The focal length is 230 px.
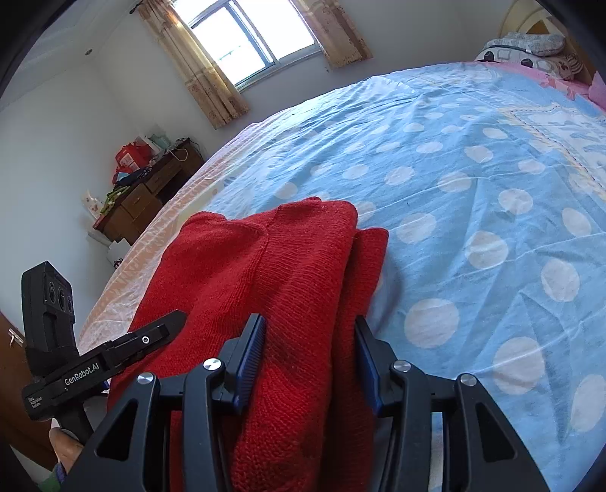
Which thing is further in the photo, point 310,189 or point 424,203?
point 310,189

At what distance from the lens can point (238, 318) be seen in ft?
0.407

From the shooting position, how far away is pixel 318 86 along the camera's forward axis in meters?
1.570

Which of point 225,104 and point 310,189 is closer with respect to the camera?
point 310,189

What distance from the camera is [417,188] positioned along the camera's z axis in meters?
0.178

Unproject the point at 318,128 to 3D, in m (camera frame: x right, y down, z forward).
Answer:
(0.030, -0.287, 0.444)

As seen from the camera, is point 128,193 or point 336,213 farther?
point 128,193

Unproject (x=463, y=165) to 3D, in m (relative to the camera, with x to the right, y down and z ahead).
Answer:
(0.146, -0.088, 0.165)

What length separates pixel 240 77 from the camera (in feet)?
5.242

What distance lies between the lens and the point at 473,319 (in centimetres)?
9.4

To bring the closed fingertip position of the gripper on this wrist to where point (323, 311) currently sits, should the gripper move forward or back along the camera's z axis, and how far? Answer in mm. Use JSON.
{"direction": "back", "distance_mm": 26}

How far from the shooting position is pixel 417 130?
0.244m

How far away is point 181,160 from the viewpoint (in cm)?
189.2

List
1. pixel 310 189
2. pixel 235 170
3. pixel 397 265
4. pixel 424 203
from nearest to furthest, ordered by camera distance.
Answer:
1. pixel 397 265
2. pixel 424 203
3. pixel 310 189
4. pixel 235 170

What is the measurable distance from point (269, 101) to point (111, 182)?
174.4 centimetres

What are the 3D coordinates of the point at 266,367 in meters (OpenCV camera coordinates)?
(-0.016, 0.045, 0.091)

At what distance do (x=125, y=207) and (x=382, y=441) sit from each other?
6.342 ft

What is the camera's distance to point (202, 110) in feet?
5.598

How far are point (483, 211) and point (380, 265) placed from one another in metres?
0.092

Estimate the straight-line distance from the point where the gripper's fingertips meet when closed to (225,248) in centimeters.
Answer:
9.6

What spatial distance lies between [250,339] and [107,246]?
90.98 inches

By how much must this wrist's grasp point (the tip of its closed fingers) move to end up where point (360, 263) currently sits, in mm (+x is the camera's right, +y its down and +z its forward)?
(31, -35, 2)

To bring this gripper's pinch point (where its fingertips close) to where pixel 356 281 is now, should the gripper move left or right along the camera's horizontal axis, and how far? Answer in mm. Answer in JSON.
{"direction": "right", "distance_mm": 27}

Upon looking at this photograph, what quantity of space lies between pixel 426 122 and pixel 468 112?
78 millimetres

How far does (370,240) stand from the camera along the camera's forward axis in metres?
0.141

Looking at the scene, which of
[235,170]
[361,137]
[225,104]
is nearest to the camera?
[361,137]

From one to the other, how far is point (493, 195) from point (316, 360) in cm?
17.2
